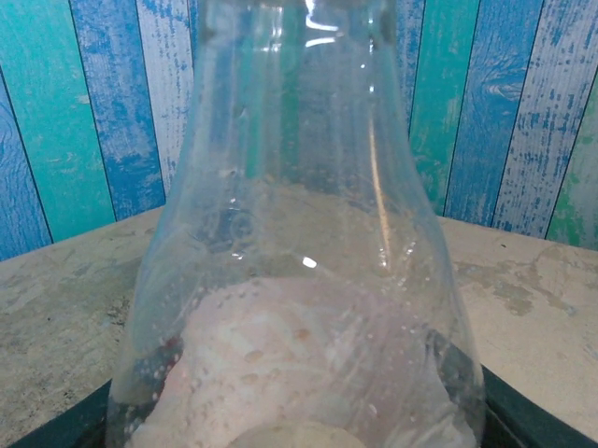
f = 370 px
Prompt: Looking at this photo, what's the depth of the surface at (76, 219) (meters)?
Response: That's 0.524m.

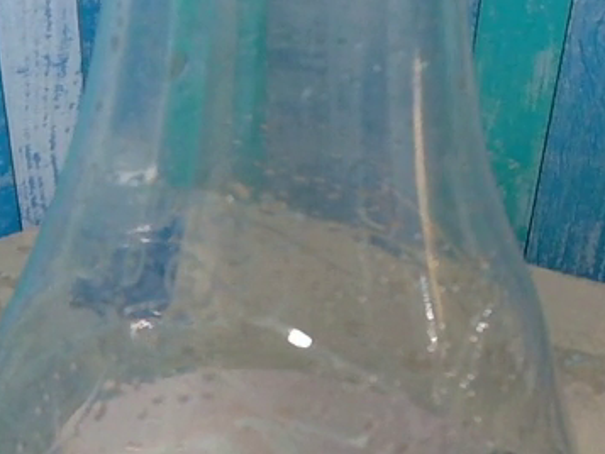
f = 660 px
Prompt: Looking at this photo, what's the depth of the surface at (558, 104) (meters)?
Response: That's 0.625m.

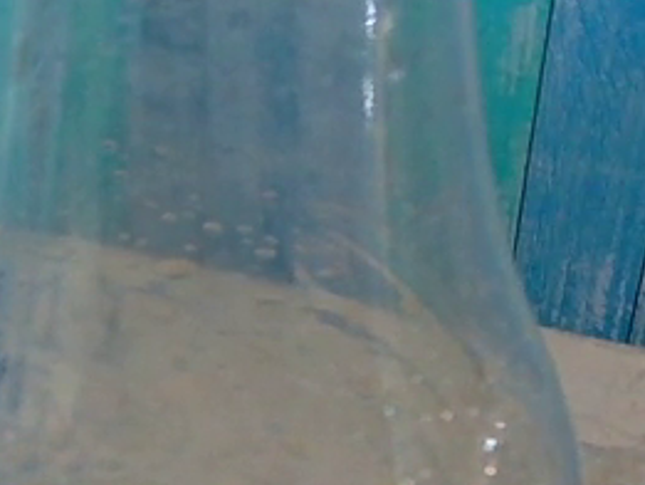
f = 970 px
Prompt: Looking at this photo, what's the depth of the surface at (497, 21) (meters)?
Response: That's 0.654m.

